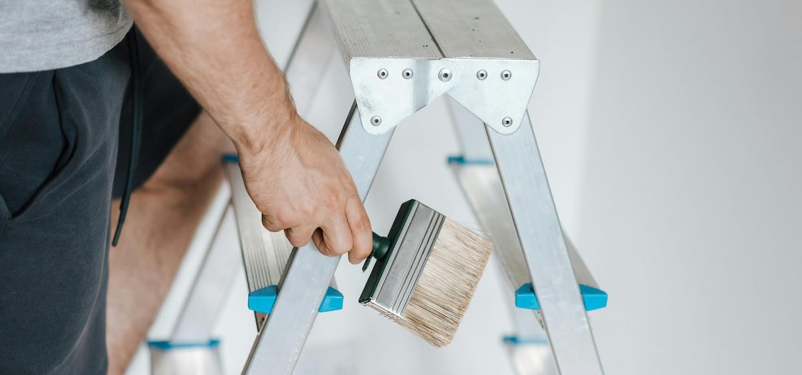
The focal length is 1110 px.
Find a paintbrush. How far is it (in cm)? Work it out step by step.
Position in the image: (425, 271)
Opposite edges: (417, 334), (433, 210)
Size in pixels = sqrt((433 - 417)**2 + (334 - 210)**2) = 125 px
Physical size ~ 10.9 cm
Depth = focal length * physical size / size in pixels = 1110 * 10.9 / 125 = 96.8 cm
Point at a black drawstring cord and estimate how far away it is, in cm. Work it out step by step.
Position in the image: (134, 128)
Opposite edges: (116, 245), (136, 29)
Size in pixels = sqrt((136 - 116)**2 + (245 - 29)**2) = 217 px
Physical size ~ 21.5 cm
Depth = focal length * physical size / size in pixels = 1110 * 21.5 / 217 = 110.0 cm
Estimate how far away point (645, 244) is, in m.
1.34
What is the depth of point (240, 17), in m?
0.84
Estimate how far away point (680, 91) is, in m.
1.28
